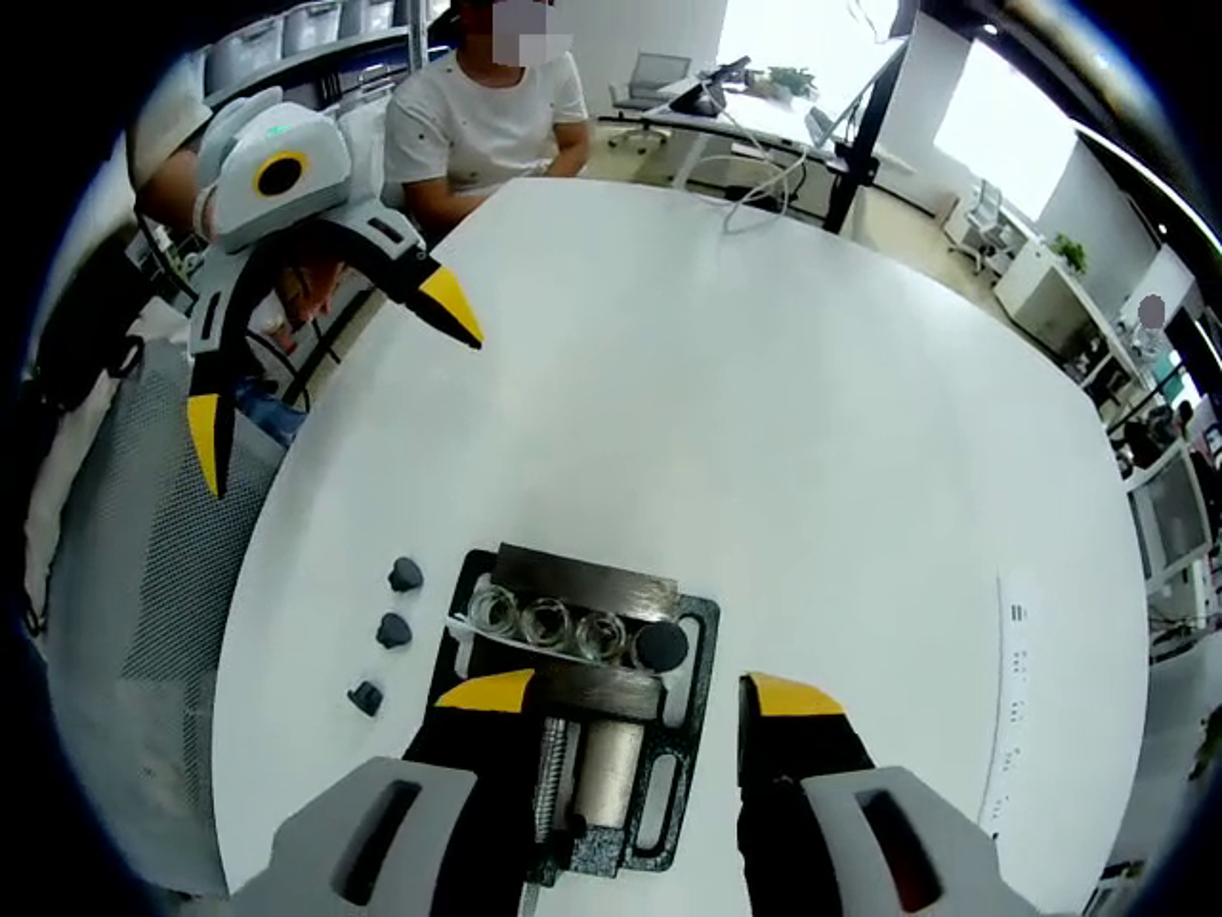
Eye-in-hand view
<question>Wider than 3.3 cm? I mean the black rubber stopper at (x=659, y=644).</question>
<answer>No.</answer>
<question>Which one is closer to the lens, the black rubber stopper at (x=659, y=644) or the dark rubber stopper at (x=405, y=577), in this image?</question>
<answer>The black rubber stopper.</answer>
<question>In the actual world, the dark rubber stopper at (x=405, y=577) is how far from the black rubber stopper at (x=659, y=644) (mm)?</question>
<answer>139 mm.</answer>
